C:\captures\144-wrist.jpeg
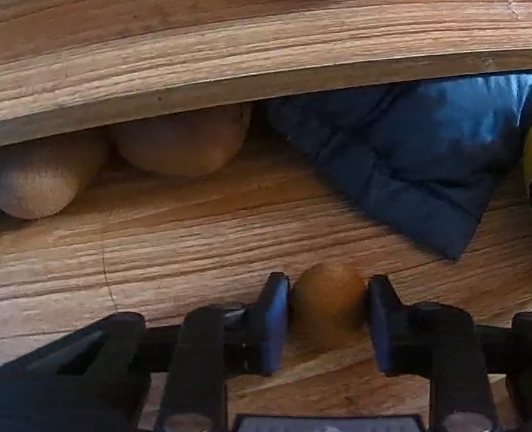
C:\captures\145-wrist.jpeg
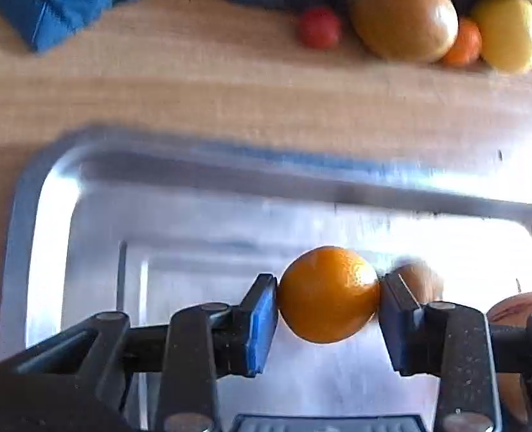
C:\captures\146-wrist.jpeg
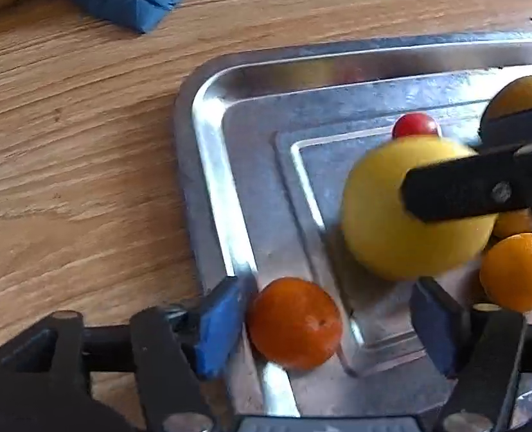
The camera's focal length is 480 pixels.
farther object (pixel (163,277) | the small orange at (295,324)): pixel (163,277)
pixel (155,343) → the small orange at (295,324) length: 75 mm
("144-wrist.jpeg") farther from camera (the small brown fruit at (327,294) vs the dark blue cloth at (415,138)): the dark blue cloth
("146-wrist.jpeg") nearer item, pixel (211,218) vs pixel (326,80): pixel (211,218)
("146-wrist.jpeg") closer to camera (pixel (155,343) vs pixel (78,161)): pixel (155,343)
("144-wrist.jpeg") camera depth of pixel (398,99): 166 mm
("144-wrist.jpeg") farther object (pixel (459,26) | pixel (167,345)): pixel (459,26)
